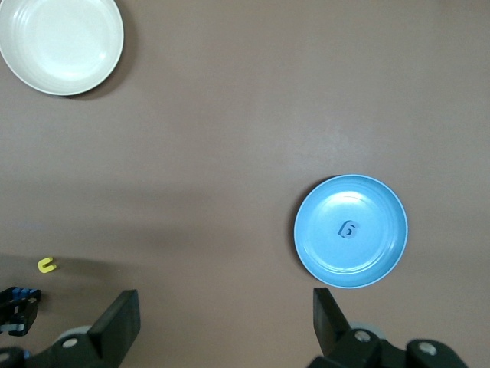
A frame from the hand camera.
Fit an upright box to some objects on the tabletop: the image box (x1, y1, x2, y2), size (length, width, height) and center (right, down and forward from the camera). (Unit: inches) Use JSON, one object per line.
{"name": "blue plate", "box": [294, 175, 408, 288], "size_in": [7.6, 7.5, 0.8], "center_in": [7.2, 3.2, 20.4]}

